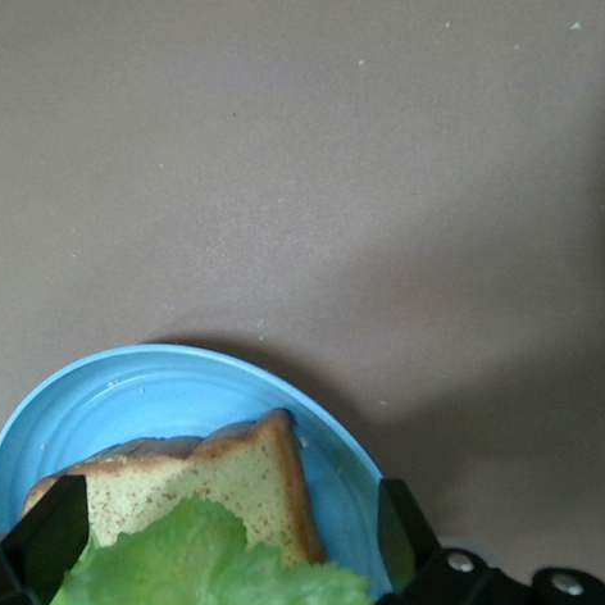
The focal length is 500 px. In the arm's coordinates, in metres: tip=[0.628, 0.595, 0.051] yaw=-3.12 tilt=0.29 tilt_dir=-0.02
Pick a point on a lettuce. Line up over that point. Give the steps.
Lettuce: at (189, 564)
Spot straight below the gripper: (262, 458)
Offset right in the image ≈ -0.007 m
Offset up in the image ≈ -0.014 m
Image right, in the arm's axes = (cos(yaw), sin(yaw)) = (cos(-3.12), sin(-3.12)) = (-1.000, -0.022)
Image up, in the arm's axes = (-sin(yaw), cos(yaw)) = (0.022, -1.000)
Move = offset right × image right + offset up × image up = -0.007 × (-1.000, -0.022) + (-0.014) × (0.022, -1.000) = (0.007, 0.014) m
Goal = tip + move = (0.628, 0.595) + (0.007, 0.014) = (0.635, 0.609) m
Length of the move = √(0.007² + 0.014²) = 0.016 m
Lined up before moving (within 0.02 m)? 0.016 < 0.02, so yes
